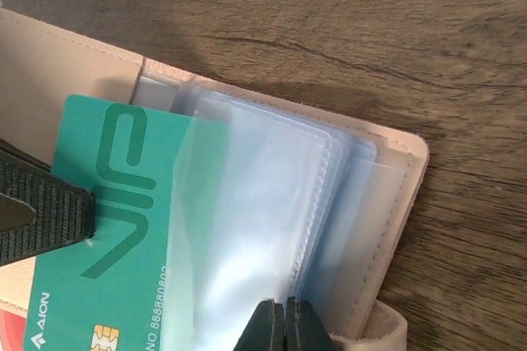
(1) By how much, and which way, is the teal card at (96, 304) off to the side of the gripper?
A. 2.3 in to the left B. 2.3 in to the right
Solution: A. 2.3 in to the left
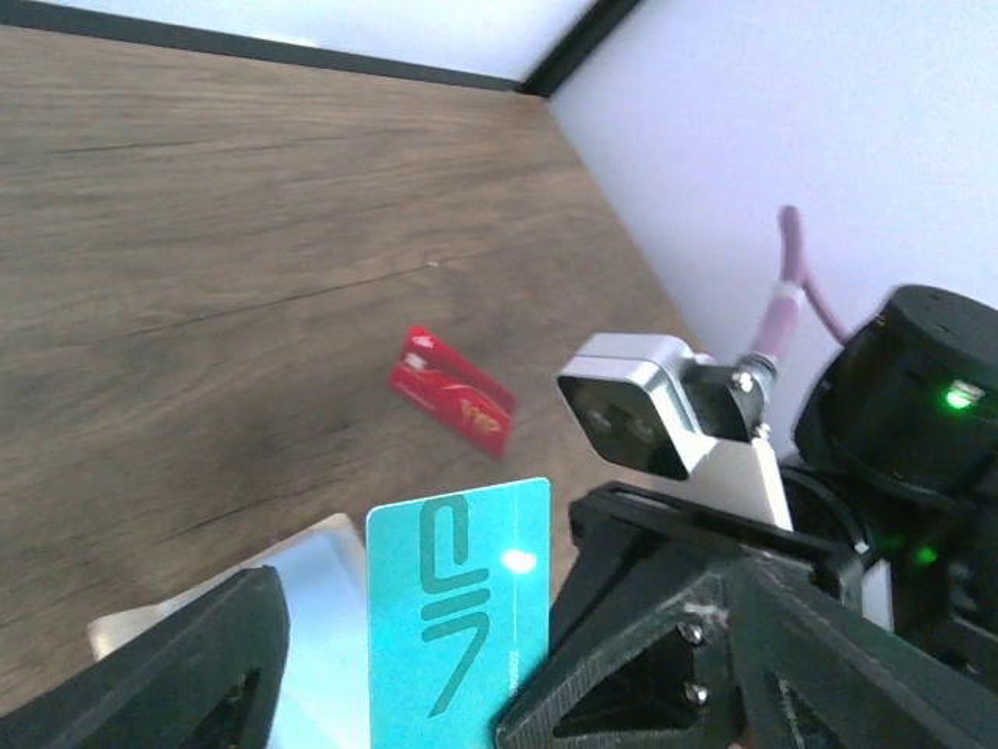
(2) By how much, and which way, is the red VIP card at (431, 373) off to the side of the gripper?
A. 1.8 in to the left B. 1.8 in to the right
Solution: A. 1.8 in to the left
